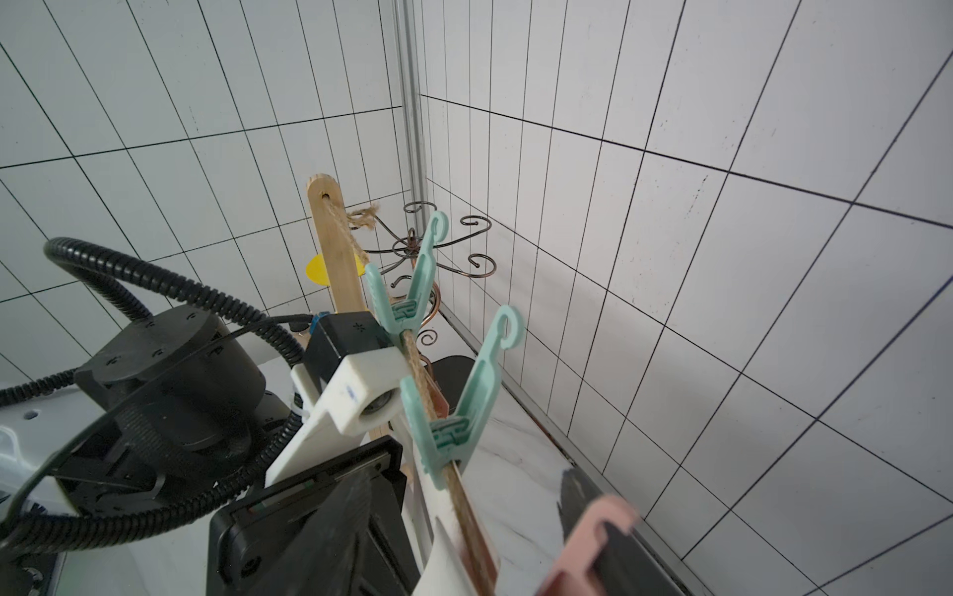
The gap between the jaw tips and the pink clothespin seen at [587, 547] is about 3 cm.
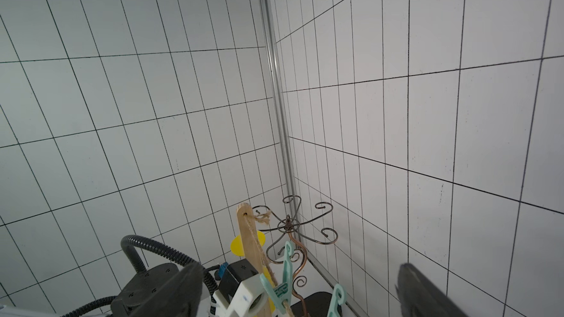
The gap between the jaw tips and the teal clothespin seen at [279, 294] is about 15 cm.
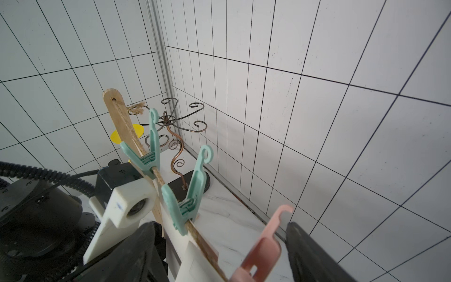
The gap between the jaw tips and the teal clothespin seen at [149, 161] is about 11 cm.
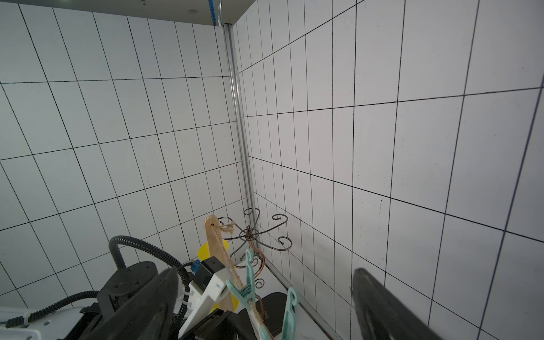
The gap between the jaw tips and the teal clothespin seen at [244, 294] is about 16 cm.
